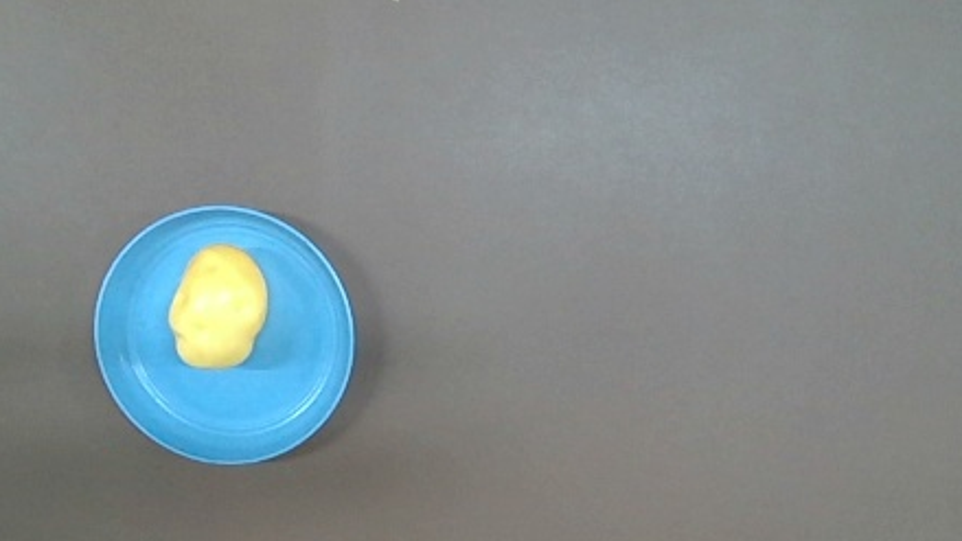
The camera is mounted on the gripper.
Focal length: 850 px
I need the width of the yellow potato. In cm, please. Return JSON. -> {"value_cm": 6.8}
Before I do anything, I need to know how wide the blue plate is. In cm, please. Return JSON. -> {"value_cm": 19.8}
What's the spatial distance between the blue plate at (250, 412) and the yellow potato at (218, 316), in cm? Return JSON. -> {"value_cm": 9.4}
